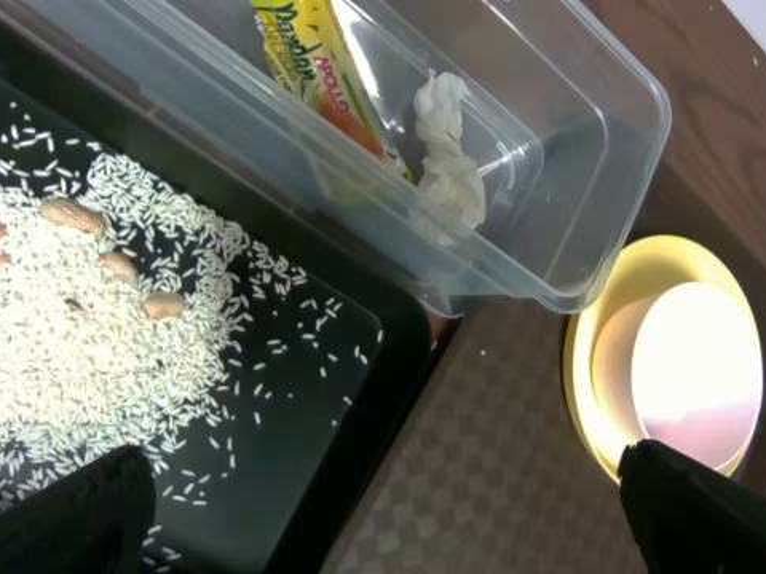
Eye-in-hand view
I need the approach-axis distance from the fingertips to the yellow plate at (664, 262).
(A) 0.576 m (B) 0.272 m (C) 1.218 m
B
How far is the yellow plate displaced sideways from the gripper fingers?
(A) right 0.203 m (B) left 0.203 m
A
